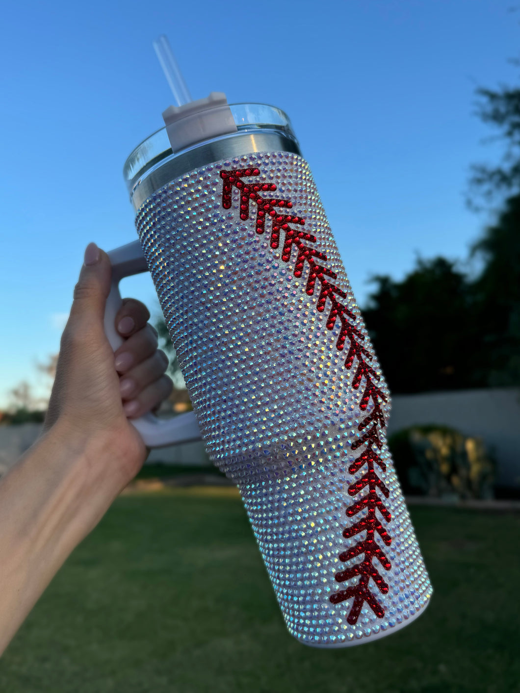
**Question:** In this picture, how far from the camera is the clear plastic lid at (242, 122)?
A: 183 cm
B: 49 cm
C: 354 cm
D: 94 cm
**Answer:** B

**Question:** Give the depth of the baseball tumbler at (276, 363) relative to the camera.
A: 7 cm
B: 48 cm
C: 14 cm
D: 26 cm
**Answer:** B

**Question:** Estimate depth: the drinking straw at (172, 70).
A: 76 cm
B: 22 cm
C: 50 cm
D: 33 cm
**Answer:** C

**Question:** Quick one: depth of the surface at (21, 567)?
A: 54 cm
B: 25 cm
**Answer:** A

